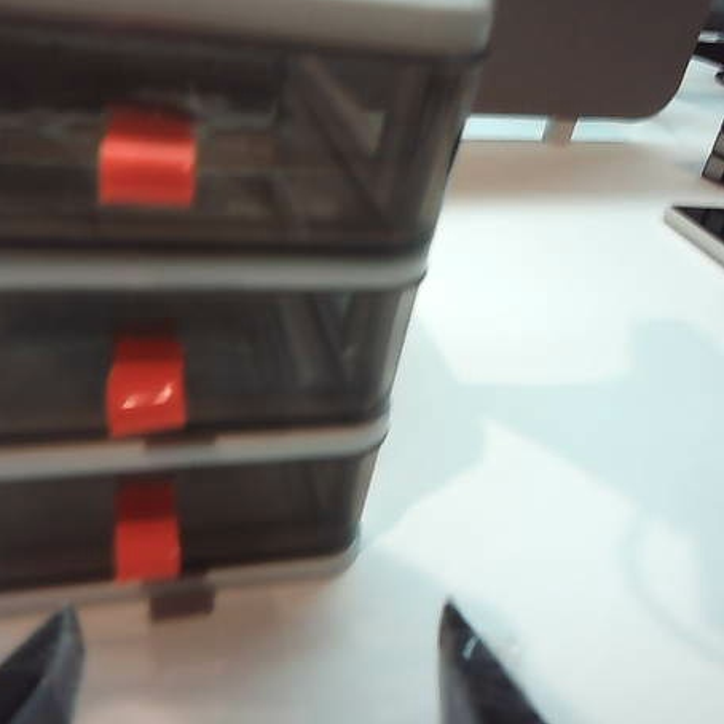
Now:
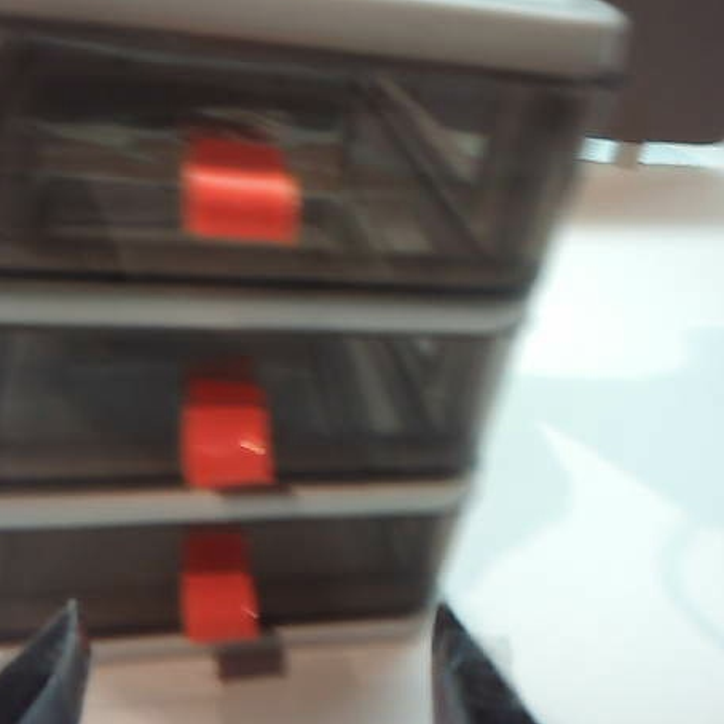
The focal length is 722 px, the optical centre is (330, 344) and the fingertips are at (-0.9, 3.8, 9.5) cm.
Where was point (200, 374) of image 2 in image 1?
[126, 335]
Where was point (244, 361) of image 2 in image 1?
[170, 322]
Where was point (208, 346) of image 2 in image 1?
[130, 309]
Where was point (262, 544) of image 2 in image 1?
[188, 493]
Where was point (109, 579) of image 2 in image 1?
[45, 531]
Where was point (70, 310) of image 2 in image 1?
[1, 276]
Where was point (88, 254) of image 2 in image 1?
[16, 223]
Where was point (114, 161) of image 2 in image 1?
[47, 139]
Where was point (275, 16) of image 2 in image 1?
[188, 6]
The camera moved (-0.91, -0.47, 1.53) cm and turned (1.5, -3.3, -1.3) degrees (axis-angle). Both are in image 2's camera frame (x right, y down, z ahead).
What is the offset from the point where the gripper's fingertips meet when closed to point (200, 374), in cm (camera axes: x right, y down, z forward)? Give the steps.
Match in image 1: (126, 335)
Lens distortion: small
Without the rotation = (126, 335) rotated by (-1.5, 3.3, 1.3) degrees = (170, 350)
Shift in x = 170 - 200 = -30 px
Pixels from centre = 170 - 330 = -160 px
Depth = (focal length · move right - pixels from centre · move ahead) / shift = (722 · (-0.91) - (-160) · 1.53) / (-30) = (-657.02 - (-244.8)) / (-30) = -412.22 / (-30) = 13.7 cm
Right of the camera = (x - centre x) · depth / focal length = (200 - 330) · 13.7 / 722 = -2.5 cm
Down from the camera = (y - centre y) · depth / focal length = (374 - 344) · 13.7 / 722 = 0.6 cm
From the fingertips = (right, down, depth) - fingertips = (-2.5, 0.6, 13.7) - (-0.9, 3.8, 9.5) = (-1.6, -3.2, 4.2) cm
If I closed now, would that point be between the fingertips? no
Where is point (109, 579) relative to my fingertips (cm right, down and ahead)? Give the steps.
Match in image 1: (45, 531)
Lens distortion: small
Without the rotation = (45, 531) rotated by (-1.5, 3.3, 1.3) degrees = (86, 541)
Shift in y = 541 - 579 = -38 px
Pixels from centre = 541 - 344 = 197 px
Depth = (focal length · move down - pixels from centre · move ahead) / shift = (722 · (-0.47) - 197 · 1.53) / (-38) = (-339.34 - 301.41) / (-38) = -640.75 / (-38) = 16.9 cm
Right of the camera = (x - centre x) · depth / focal length = (109 - 330) · 16.9 / 722 = -5.2 cm
Down from the camera = (y - centre y) · depth / focal length = (579 - 344) · 16.9 / 722 = 5.5 cm
From the fingertips = (right, down, depth) - fingertips = (-5.2, 5.5, 16.9) - (-0.9, 3.8, 9.5) = (-4.3, 1.7, 7.4) cm
If I closed now, would that point be between the fingertips? no
